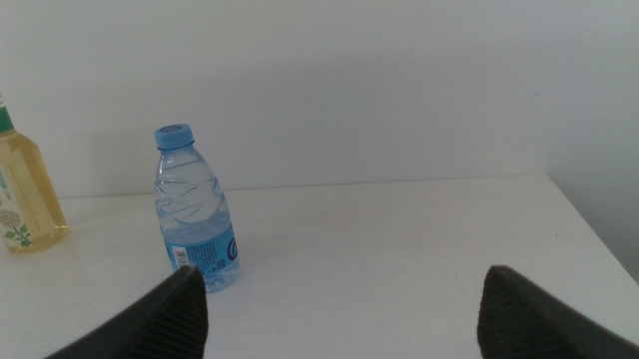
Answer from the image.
- the bottle at pixel 192,208 est. width: 6.2 cm
- the bottle at pixel 192,208 size along longest axis: 16.3 cm
- distance camera to the bottle at pixel 192,208: 40.7 cm
